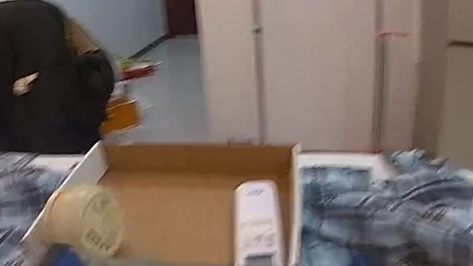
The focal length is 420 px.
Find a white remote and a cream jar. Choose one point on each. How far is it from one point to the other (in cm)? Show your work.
White remote: pixel (259, 222), depth ≈ 38.5 cm
Cream jar: pixel (86, 219), depth ≈ 34.4 cm
Offset across the image ≈ 15.3 cm
Depth offset = 38.5 − 34.4 = 4.1 cm
Straight-line distance = √(offset across the image² + depth offset²) = √(15.3² + 4.1²) = 15.8 cm
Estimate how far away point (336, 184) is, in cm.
43.7
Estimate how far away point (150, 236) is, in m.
0.404
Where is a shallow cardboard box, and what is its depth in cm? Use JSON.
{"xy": [198, 161], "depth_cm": 48.5}
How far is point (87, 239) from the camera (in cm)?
34.6
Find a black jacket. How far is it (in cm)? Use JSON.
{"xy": [28, 73], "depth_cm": 150.4}
